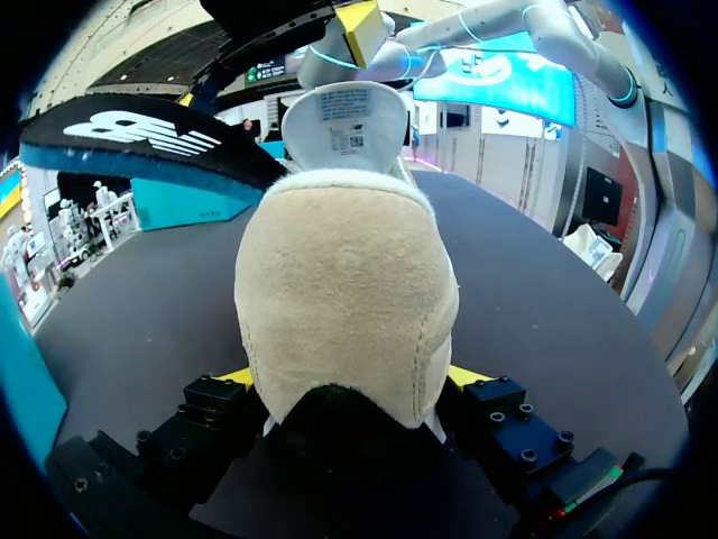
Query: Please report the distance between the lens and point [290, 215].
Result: Roughly 62mm.
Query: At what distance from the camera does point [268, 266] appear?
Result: Roughly 63mm.
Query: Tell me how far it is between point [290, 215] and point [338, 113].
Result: Roughly 90mm.
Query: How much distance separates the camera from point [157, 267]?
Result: Roughly 256mm.
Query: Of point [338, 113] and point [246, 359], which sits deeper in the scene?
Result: Point [246, 359].
